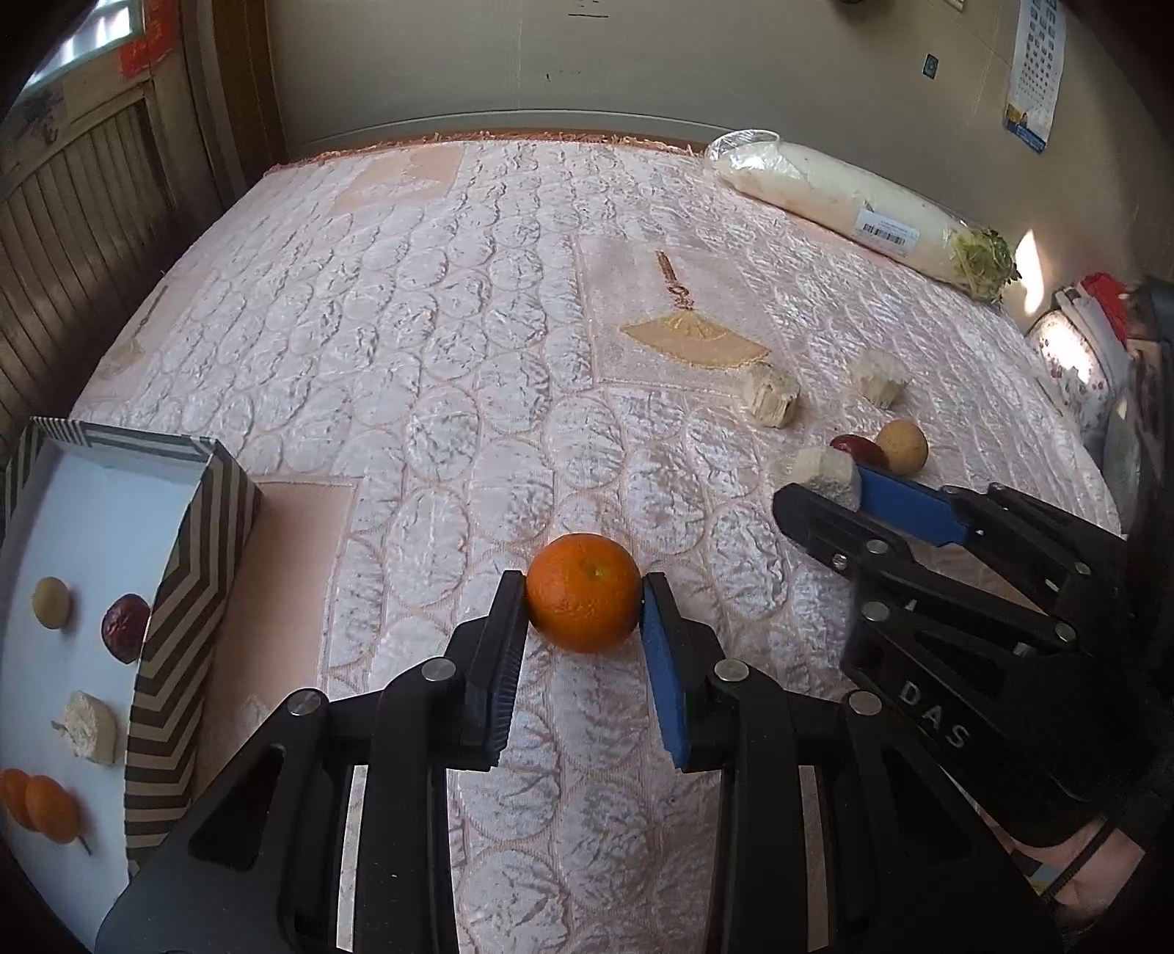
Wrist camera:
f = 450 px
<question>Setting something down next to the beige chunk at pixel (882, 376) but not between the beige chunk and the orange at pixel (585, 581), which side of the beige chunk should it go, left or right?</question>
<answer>Right</answer>
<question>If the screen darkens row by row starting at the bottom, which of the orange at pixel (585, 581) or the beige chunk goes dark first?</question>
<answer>The orange</answer>
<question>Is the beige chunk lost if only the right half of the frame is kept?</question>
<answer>No</answer>
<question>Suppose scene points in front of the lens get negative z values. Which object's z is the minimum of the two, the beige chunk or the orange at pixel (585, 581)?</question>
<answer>The beige chunk</answer>
